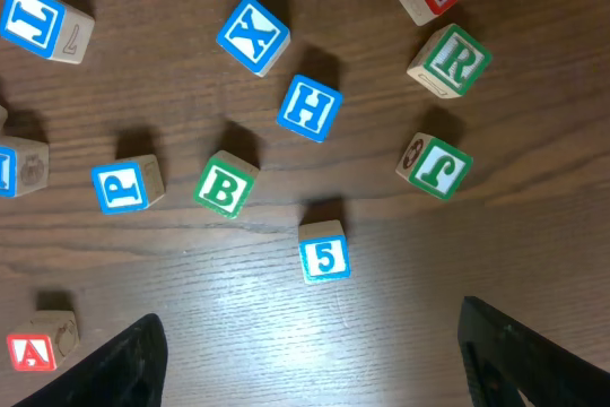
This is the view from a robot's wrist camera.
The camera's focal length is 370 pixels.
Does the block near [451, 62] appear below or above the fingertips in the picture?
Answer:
above
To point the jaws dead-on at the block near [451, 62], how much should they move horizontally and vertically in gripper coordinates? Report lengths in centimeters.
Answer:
right: 8.4 cm and up: 5.7 cm
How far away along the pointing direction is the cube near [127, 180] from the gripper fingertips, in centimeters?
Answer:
13.3 cm
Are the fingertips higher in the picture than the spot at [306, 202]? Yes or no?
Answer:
no
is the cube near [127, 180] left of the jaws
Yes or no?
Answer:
yes
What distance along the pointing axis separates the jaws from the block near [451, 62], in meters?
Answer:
0.147 m
